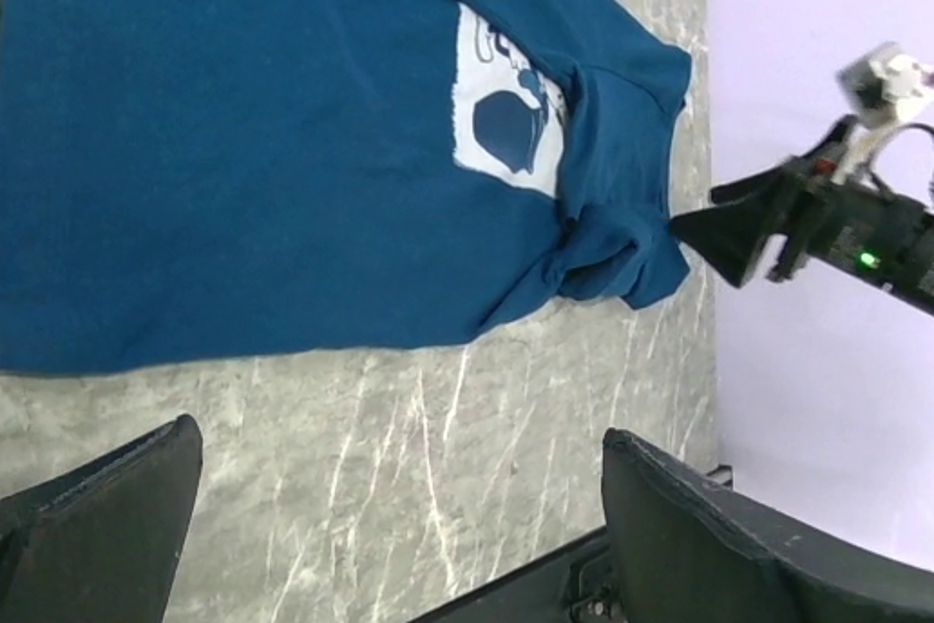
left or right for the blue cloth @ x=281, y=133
left
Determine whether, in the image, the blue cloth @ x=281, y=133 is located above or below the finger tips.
above
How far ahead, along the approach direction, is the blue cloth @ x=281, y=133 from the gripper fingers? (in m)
0.219 metres
